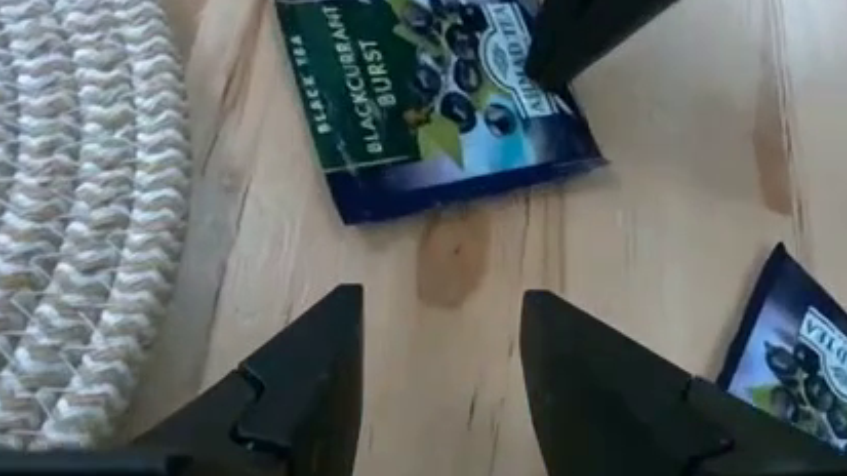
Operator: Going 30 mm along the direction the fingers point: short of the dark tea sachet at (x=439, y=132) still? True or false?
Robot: true
